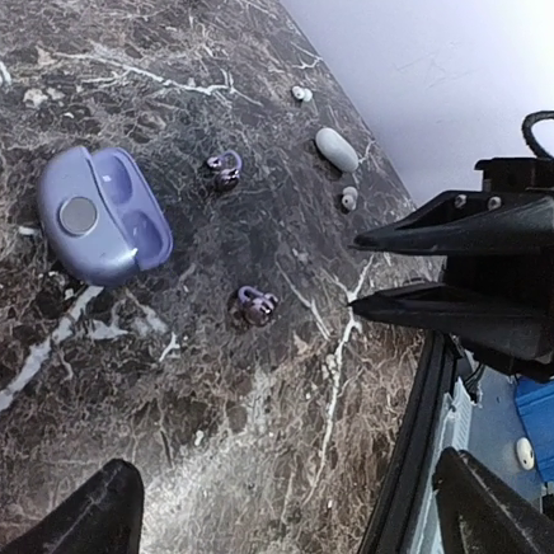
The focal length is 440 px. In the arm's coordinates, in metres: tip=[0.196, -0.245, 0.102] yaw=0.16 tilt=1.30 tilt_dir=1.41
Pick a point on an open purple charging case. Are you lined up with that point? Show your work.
Open purple charging case: at (101, 214)
Spot straight below the gripper: (103, 503)
Offset right in the image ≈ -0.043 m
Offset up in the image ≈ 0.101 m
Image right, in the arm's axes = (cos(yaw), sin(yaw)) = (cos(0.16), sin(0.16)) = (0.987, 0.159)
Image up, in the arm's axes = (-sin(yaw), cos(yaw)) = (-0.159, 0.987)
Move = offset right × image right + offset up × image up = -0.043 × (0.987, 0.159) + 0.101 × (-0.159, 0.987) = (-0.058, 0.093) m
New position = tip + move = (0.196, -0.245) + (-0.058, 0.093) = (0.138, -0.152) m
Distance to move = √((-0.058)² + 0.093²) = 0.110 m
Lined up (within 0.02 m)? 0.110 ≥ 0.02, so no
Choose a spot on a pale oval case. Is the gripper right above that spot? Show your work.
Pale oval case: at (336, 148)
Spot straight below the gripper: (103, 503)
Offset right in the image ≈ 0.166 m
Offset up in the image ≈ 0.383 m
Image right, in the arm's axes = (cos(yaw), sin(yaw)) = (cos(0.16), sin(0.16)) = (0.987, 0.159)
Image up, in the arm's axes = (-sin(yaw), cos(yaw)) = (-0.159, 0.987)
Move = offset right × image right + offset up × image up = 0.166 × (0.987, 0.159) + 0.383 × (-0.159, 0.987) = (0.103, 0.404) m
New position = tip + move = (0.196, -0.245) + (0.103, 0.404) = (0.299, 0.159) m
Distance to move = √(0.103² + 0.404²) = 0.417 m
Lined up (within 0.02 m)? 0.417 ≥ 0.02, so no
